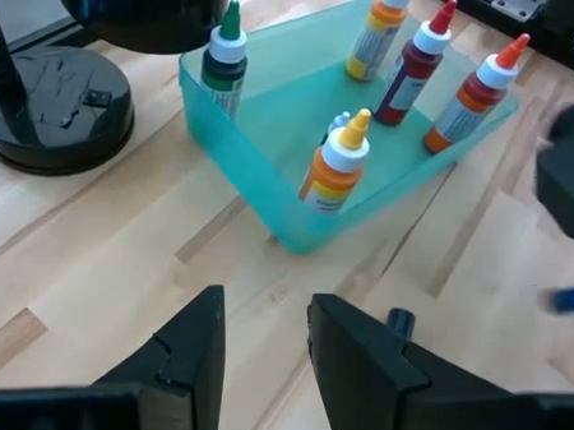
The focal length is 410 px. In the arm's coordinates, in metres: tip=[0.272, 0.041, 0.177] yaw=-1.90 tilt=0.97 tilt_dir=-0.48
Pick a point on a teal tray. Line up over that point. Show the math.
Teal tray: pixel (257, 116)
Where the gripper would land: (192, 425)
Error right in the image ~ 0.043 m
Error up in the image ~ 0.269 m
Image right, in the arm's axes = (cos(yaw), sin(yaw)) = (cos(-1.90), sin(-1.90)) = (-0.323, -0.946)
Image up, in the arm's axes = (-sin(yaw), cos(yaw)) = (0.946, -0.323)
Move = error right * image right + error up * image up = 0.043 * (-0.323, -0.946) + 0.269 * (0.946, -0.323) = (0.241, -0.128) m
New position = tip + move = (0.272, 0.041) + (0.241, -0.128) = (0.513, -0.087) m
Length of the move = sqrt(0.241**2 + (-0.128)**2) = 0.273 m
Lined up before the move (within 0.02 m)? 0.273 >= 0.02, so no
